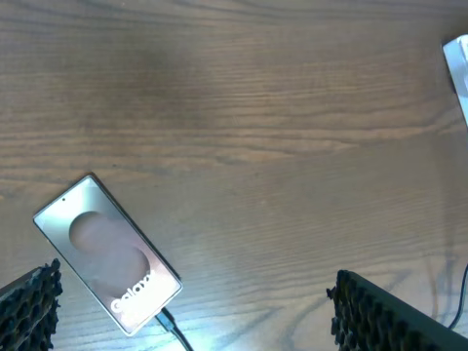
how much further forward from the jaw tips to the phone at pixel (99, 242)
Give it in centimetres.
20.5 centimetres in the pointing direction.
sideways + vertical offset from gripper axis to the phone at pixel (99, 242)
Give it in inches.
The gripper should go 4.4 inches left and 5.6 inches down.
